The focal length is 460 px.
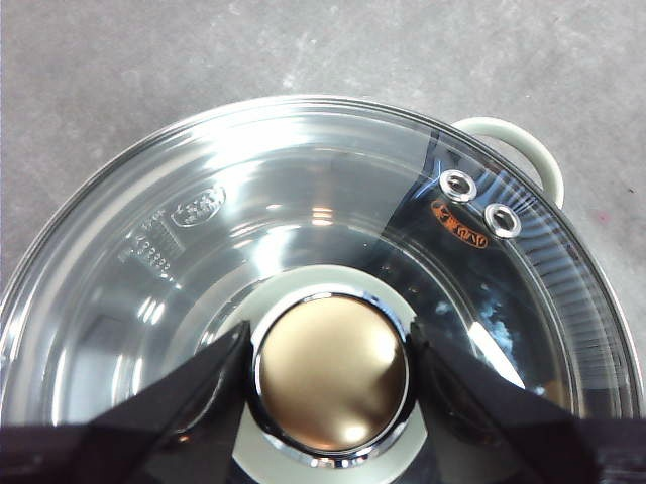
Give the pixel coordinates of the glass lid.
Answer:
(304, 212)

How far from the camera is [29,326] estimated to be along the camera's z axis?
17.4 centimetres

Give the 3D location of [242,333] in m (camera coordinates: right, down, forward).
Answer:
(-0.024, 0.025, 0.127)

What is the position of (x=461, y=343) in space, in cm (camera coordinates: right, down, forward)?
(6.6, 5.1, 23.0)

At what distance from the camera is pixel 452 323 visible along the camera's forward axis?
230 mm

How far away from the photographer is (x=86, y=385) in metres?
0.186

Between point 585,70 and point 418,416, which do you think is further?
point 585,70

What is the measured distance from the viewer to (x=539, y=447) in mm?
76

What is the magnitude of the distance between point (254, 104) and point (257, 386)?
4.82 inches

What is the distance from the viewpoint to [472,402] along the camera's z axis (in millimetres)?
98

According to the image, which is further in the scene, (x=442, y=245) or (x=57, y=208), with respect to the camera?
(x=57, y=208)

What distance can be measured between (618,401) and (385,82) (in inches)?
11.38

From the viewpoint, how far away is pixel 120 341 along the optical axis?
0.658ft

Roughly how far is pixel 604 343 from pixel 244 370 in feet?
0.488

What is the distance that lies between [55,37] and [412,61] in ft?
0.970

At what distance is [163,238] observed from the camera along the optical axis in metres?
0.202

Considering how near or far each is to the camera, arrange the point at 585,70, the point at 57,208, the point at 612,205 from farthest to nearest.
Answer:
1. the point at 585,70
2. the point at 612,205
3. the point at 57,208

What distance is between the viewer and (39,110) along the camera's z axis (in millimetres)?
357

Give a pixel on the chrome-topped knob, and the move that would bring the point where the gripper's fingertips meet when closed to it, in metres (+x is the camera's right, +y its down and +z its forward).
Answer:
(332, 374), offset (0.001, 0.008, -0.013)
